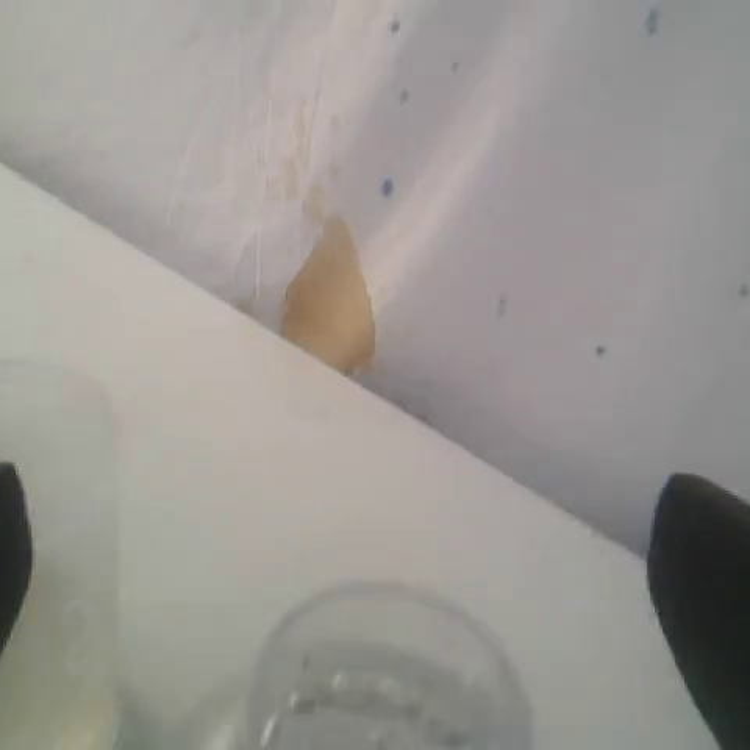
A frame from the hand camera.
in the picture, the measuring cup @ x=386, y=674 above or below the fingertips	Below.
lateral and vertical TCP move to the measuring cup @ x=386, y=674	Right: 2.5 cm / down: 20.1 cm.
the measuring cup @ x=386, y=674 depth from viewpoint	36.5 cm.
